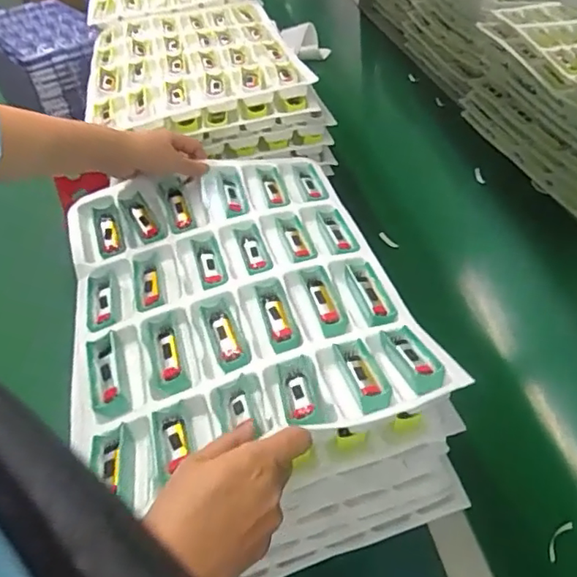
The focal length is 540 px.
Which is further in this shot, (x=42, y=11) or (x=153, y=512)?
(x=42, y=11)

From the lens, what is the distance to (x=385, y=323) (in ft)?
1.71

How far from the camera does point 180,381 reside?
51.5cm

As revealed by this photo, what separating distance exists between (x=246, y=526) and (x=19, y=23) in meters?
2.08

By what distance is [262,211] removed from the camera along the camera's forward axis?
675 millimetres

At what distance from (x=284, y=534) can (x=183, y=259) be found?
315mm

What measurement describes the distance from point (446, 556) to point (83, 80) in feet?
5.65

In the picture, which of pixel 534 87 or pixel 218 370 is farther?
pixel 534 87

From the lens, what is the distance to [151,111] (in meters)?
0.75

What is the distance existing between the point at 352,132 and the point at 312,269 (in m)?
1.22

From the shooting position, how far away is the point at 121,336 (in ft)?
1.89

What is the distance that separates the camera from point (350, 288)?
1.874ft

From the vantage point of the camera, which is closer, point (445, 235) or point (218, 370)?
point (218, 370)

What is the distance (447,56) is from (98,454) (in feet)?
3.91

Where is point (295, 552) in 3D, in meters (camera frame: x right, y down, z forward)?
(0.009, 0.248, 0.531)

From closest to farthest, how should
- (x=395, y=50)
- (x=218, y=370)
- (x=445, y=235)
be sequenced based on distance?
(x=218, y=370) → (x=445, y=235) → (x=395, y=50)

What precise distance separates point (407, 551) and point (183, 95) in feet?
2.14

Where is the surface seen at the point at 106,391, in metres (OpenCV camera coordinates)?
(-0.161, 0.092, 0.527)

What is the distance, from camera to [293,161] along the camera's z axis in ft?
2.45

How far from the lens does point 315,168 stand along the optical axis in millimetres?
734

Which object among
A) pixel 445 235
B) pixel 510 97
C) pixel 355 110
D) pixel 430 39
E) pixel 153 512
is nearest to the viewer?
pixel 153 512

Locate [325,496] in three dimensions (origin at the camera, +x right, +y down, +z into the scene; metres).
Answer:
(0.035, 0.191, 0.511)

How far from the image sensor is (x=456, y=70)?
48.17 inches
